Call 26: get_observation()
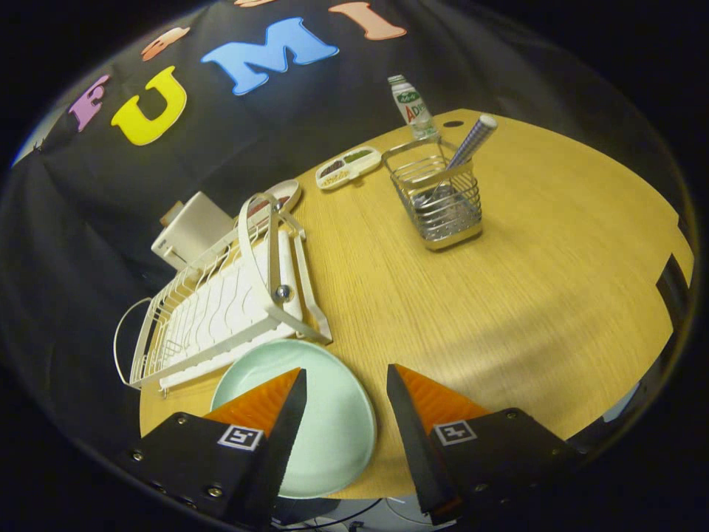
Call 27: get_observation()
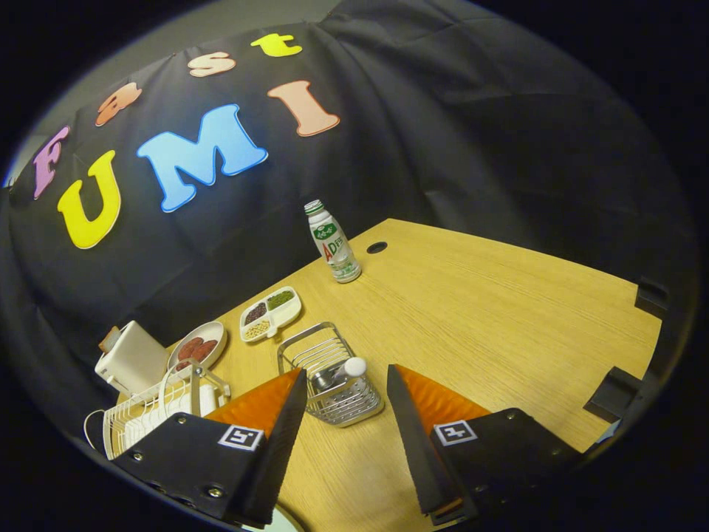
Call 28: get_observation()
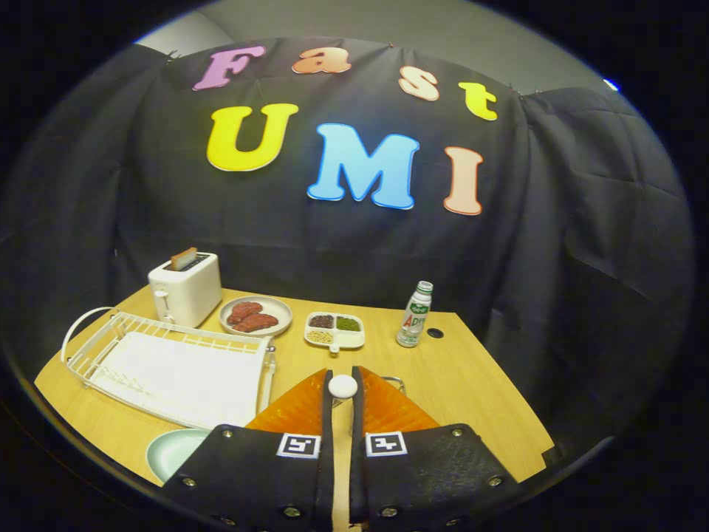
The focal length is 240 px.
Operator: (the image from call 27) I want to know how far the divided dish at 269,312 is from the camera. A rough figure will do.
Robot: 504 millimeters
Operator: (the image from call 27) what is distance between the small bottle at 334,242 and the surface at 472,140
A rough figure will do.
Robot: 589 millimeters
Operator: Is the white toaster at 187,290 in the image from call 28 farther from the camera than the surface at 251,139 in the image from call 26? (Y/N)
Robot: N
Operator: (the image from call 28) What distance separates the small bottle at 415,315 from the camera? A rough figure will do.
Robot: 569 millimeters
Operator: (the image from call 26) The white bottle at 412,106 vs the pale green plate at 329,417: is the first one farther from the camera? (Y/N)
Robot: Y
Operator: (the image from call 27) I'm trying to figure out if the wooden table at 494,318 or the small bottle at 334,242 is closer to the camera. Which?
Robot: the wooden table
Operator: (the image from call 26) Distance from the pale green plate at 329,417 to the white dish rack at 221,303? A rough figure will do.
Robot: 319 millimeters
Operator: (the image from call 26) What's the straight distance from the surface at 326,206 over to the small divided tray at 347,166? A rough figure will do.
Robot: 153 millimeters
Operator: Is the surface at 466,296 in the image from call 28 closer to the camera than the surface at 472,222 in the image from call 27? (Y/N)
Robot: N
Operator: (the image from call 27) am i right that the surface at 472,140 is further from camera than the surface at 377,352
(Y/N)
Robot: Y
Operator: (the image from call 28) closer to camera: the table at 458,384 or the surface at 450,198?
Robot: the table at 458,384
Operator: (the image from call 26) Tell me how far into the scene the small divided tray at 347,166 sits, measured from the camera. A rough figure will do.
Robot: 539 millimeters
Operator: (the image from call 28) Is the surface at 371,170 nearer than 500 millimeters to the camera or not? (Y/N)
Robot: N
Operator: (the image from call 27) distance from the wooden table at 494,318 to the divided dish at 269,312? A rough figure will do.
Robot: 439 millimeters
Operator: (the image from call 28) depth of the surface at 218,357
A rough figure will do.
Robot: 430 millimeters
